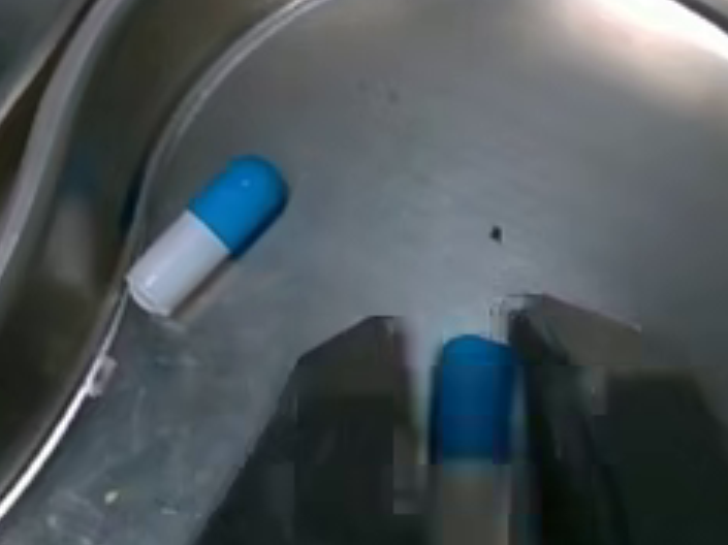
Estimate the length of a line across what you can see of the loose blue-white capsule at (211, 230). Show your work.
Physical span ~ 2.2 cm
Edges: (137, 305), (273, 169)
Apparent span = sqrt((273 - 137)**2 + (305 - 169)**2) = 192 px
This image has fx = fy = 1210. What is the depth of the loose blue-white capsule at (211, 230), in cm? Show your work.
Depth = focal length * physical span / apparent span = 1210 * 2.2 / 192 = 13.9 cm
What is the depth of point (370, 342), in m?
0.094
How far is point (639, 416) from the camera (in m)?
0.079
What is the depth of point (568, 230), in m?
0.140
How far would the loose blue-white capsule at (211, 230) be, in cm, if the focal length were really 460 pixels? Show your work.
Depth = focal length * physical span / apparent span = 460 * 2.2 / 192 = 5.3 cm
